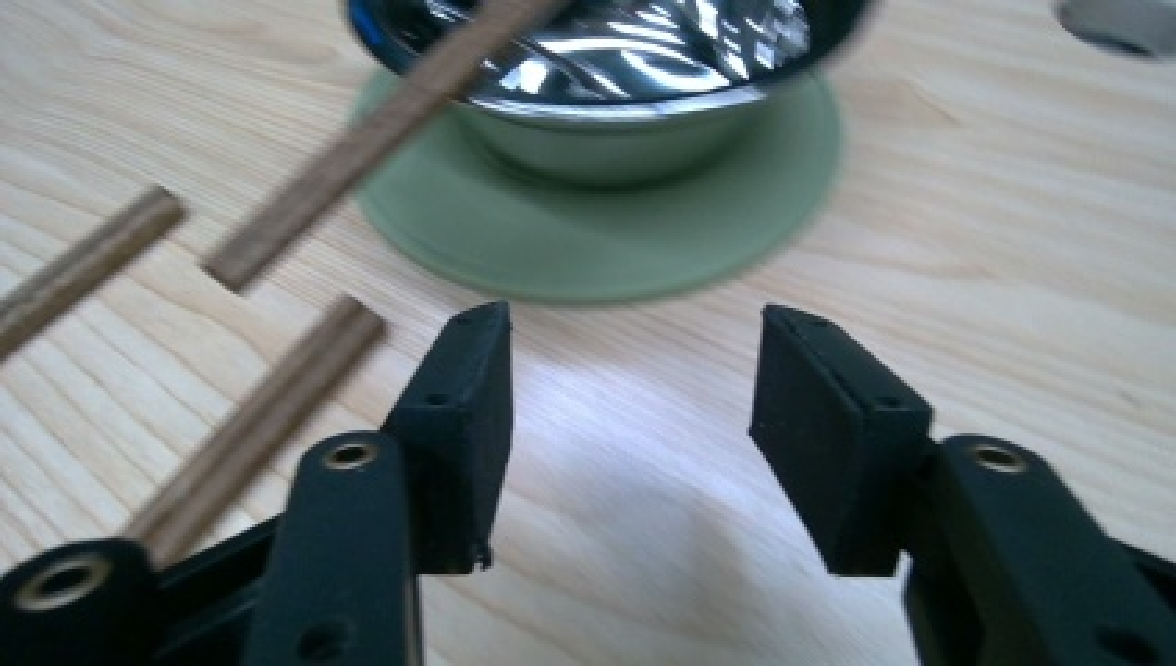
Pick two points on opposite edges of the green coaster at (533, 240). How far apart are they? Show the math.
True size ≈ 13.4 cm
Edges: (372, 224), (833, 177)
Size in pixels = sqrt((833 - 372)^2 + (224 - 177)^2) = 463 px
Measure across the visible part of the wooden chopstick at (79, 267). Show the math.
True size ≈ 1.3 cm
Edges: (67, 251), (94, 286)
Size in pixels = sqrt((94 - 67)^2 + (286 - 251)^2) = 44 px
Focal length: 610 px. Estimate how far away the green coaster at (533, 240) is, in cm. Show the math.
Depth = focal length * true size / size in pixels = 610 * 13.4 / 463 = 17.7 cm
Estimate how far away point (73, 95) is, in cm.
22.1
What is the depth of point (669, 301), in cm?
15.7
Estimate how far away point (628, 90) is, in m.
0.185
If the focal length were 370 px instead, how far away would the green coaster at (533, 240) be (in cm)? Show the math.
Depth = focal length * true size / size in pixels = 370 * 13.4 / 463 = 10.7 cm
